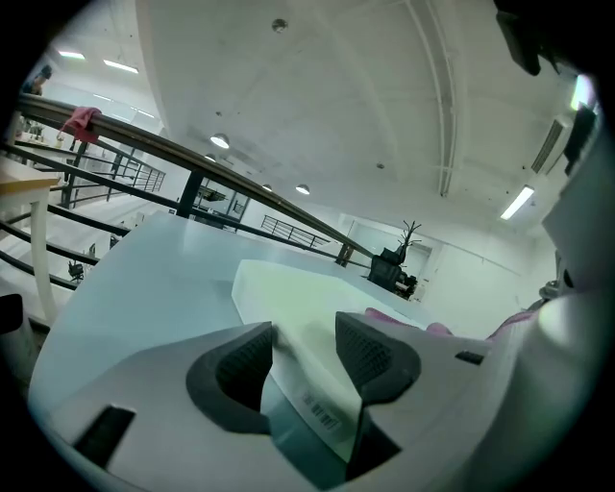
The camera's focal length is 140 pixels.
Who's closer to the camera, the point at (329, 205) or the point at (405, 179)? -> point at (405, 179)
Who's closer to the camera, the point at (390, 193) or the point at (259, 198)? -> point at (259, 198)
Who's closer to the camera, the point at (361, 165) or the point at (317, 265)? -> point at (317, 265)
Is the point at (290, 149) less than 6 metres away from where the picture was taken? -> Yep
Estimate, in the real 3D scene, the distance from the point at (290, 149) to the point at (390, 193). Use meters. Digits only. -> 3.25
